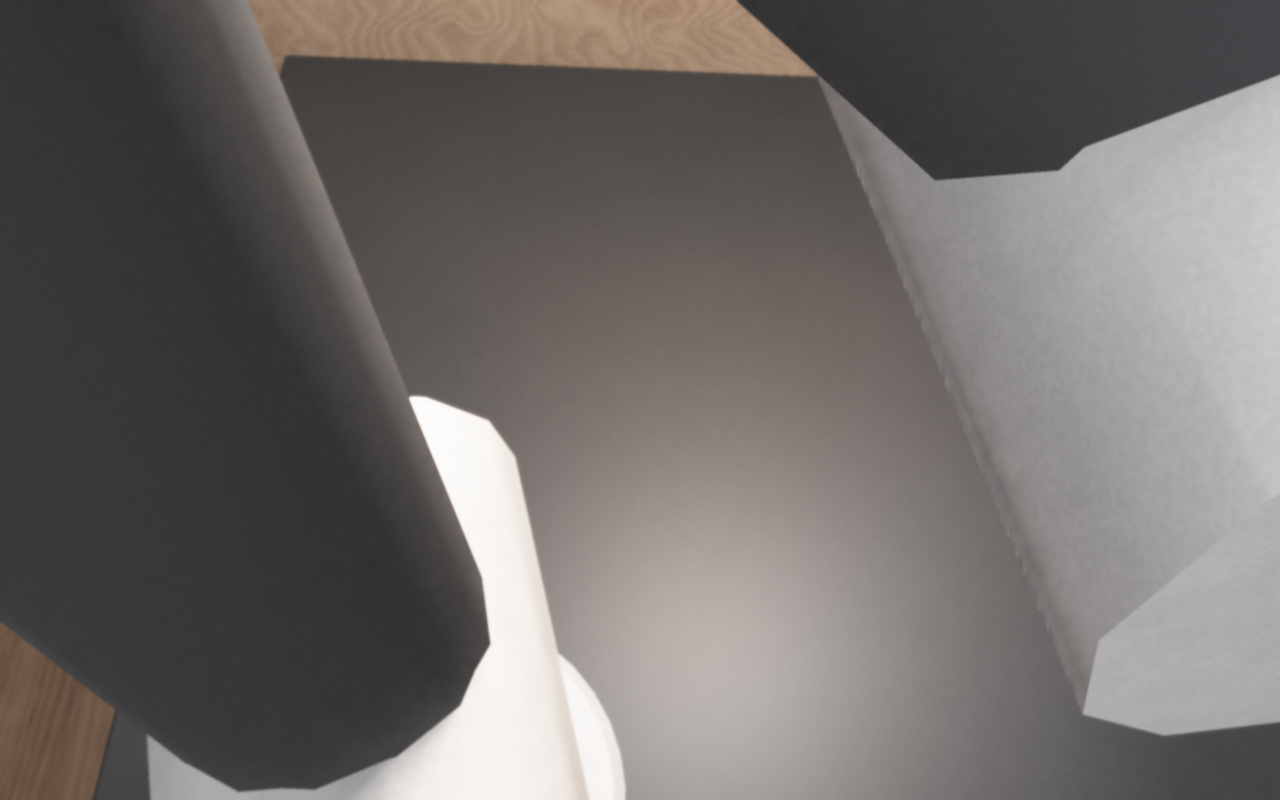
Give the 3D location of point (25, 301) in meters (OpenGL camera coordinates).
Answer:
(-0.066, 0.011, -0.146)

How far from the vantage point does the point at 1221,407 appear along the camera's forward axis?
95mm

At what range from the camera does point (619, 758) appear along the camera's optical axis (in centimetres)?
47.9

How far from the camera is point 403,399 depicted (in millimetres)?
255

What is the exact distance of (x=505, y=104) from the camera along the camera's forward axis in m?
0.678

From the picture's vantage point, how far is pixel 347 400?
21.4 cm

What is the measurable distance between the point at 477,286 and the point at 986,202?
1.680 feet

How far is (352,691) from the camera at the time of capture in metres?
0.266

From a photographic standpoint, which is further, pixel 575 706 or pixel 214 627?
pixel 575 706

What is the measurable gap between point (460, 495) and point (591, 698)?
0.528 feet

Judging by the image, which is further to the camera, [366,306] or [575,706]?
[575,706]

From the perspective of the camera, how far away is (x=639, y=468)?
573mm

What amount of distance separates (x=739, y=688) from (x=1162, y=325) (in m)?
0.440

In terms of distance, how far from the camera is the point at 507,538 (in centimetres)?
36.0

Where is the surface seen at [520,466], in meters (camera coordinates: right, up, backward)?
(-0.050, -0.028, -0.574)

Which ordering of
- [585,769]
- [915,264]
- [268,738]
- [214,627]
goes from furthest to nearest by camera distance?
[585,769], [268,738], [214,627], [915,264]

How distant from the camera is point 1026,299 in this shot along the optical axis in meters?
0.117

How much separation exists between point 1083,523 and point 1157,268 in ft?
0.075

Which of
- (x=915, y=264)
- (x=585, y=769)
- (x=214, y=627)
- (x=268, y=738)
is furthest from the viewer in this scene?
(x=585, y=769)

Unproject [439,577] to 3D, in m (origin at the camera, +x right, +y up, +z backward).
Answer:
(-0.041, -0.037, -0.280)

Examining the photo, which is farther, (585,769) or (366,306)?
(585,769)

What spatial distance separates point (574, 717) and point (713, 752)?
0.062 meters

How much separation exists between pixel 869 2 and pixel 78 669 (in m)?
0.196
